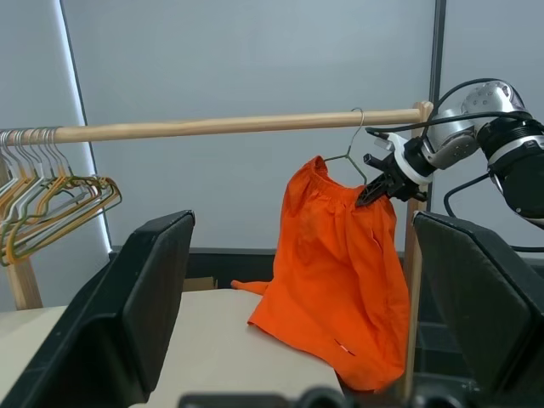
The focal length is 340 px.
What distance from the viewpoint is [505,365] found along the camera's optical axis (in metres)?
0.07

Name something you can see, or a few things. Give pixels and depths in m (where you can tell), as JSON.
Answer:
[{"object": "wooden rail", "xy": [221, 126], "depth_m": 0.593}, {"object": "orange shorts", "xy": [339, 271], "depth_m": 0.582}, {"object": "thin wire hanger", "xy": [337, 158]}]

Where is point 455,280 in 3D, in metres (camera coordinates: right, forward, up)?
(0.046, 0.082, -0.019)

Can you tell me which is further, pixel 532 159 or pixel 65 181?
pixel 65 181

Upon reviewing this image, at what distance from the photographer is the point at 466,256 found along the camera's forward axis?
78 mm

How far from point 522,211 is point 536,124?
0.323ft

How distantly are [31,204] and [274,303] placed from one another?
1.439 ft

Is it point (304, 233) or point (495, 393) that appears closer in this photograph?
point (495, 393)

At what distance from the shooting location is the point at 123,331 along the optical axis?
6.1 centimetres

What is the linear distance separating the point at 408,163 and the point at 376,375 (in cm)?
29.9

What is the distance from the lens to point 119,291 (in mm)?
63

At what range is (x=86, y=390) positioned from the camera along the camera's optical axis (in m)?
0.06

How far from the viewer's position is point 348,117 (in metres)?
0.53

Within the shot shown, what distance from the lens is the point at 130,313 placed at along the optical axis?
0.06 m

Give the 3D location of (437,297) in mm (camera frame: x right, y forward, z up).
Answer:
(46, 92, -25)

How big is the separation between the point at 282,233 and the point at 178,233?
0.59 m

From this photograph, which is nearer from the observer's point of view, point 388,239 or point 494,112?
point 494,112

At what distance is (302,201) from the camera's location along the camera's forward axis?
0.64m
